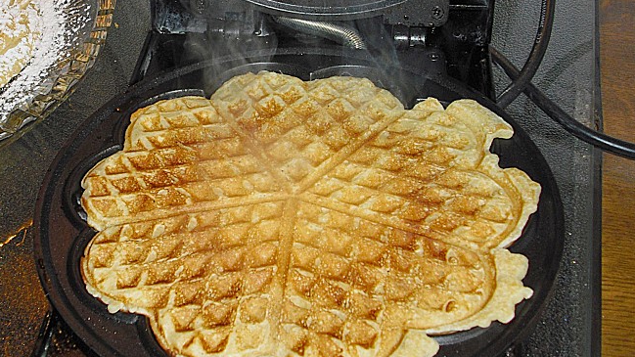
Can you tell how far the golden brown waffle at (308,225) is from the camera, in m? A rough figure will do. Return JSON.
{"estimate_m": 0.54}
